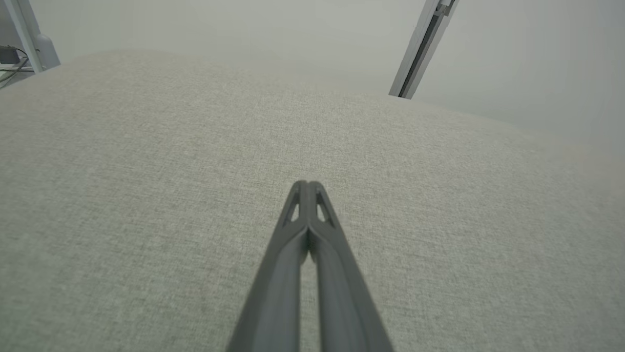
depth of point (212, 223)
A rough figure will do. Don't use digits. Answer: one hundred sixty-two millimetres
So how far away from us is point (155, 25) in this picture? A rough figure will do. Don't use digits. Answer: six hundred thirty-one millimetres
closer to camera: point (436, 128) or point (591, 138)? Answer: point (436, 128)
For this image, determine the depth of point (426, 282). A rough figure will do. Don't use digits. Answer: one hundred fifty-eight millimetres
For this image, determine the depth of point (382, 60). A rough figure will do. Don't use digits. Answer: six hundred forty-nine millimetres
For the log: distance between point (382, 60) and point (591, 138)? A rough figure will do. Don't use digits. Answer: seven hundred thirteen millimetres
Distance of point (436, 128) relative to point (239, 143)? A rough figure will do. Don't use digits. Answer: two hundred fifty millimetres
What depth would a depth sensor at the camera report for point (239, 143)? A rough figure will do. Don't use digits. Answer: two hundred twenty-five millimetres
